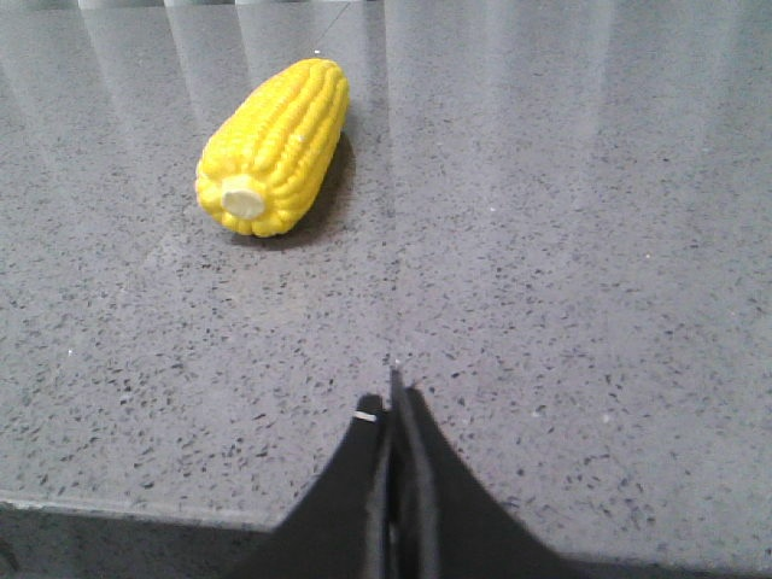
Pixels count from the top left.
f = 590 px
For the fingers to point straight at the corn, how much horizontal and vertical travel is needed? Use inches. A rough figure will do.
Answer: It needs 2 inches left and 1 inch up.
